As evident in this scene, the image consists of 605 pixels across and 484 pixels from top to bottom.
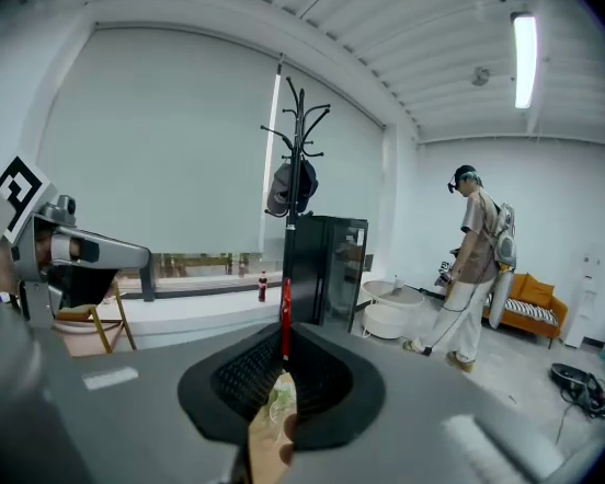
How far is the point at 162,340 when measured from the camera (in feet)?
2.381

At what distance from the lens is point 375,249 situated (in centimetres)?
225.5

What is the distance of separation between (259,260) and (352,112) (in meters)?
1.986

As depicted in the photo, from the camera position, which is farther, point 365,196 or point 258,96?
point 365,196

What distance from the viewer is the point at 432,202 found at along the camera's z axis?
2375 millimetres

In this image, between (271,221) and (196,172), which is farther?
(271,221)

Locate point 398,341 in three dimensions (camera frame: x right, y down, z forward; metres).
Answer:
(0.931, 0.940, 1.342)

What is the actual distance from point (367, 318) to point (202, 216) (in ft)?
5.389

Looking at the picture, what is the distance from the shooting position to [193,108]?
80.3 cm

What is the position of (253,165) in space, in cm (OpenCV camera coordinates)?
(-35.8, -57.2, 113.9)

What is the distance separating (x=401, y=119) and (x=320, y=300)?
8.849ft

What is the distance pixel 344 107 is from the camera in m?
1.573

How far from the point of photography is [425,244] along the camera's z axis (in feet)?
8.119

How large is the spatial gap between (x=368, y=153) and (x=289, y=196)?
167.7 cm

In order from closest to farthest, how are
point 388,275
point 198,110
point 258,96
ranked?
point 198,110, point 258,96, point 388,275

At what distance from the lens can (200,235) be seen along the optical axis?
3.258ft

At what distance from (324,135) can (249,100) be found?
0.767 m

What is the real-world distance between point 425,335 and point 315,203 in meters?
1.776

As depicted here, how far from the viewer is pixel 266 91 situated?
106.9 cm

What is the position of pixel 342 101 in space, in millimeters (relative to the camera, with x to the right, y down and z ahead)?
(484, -1601, 1542)

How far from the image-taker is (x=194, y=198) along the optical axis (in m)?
0.938

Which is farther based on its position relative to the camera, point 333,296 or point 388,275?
point 388,275

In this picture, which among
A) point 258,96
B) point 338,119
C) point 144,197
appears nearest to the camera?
point 144,197
